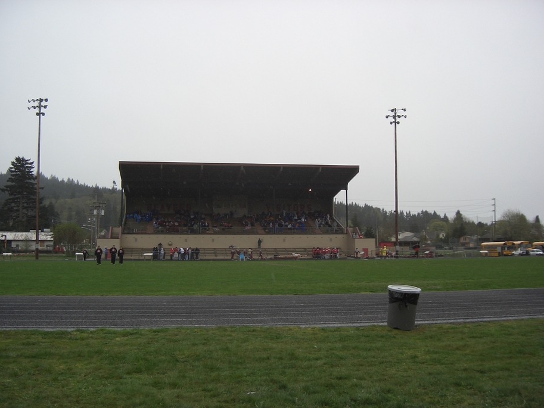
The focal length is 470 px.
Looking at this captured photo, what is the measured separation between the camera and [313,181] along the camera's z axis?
197 ft

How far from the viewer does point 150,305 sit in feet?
46.7

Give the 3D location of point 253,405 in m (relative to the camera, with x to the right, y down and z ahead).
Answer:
(-0.22, 2.38, 5.57)

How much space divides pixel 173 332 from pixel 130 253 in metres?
45.3

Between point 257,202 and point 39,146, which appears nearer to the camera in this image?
point 39,146

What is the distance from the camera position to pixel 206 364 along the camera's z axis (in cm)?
726

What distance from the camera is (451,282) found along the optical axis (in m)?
21.3

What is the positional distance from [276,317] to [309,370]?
17.2 ft

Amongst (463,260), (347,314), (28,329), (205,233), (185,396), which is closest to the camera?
(185,396)

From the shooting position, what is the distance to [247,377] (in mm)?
6636

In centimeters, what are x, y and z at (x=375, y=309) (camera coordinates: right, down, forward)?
(295, 301, 1342)

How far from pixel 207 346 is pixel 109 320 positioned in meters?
4.35

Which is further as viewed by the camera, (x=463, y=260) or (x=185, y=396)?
(x=463, y=260)

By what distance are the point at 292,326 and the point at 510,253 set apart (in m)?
62.2

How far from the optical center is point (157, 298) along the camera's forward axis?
638 inches

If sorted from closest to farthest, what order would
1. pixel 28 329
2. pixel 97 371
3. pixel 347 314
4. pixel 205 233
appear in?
pixel 97 371 < pixel 28 329 < pixel 347 314 < pixel 205 233

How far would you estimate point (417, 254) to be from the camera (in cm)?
5614

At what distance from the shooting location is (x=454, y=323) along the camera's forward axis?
36.1 feet

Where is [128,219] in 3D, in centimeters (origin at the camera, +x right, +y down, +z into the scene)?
(-1780, 193, 5855)

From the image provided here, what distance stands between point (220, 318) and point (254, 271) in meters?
17.9

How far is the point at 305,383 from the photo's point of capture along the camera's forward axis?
247 inches

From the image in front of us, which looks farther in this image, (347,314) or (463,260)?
(463,260)

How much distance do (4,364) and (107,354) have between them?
1512mm
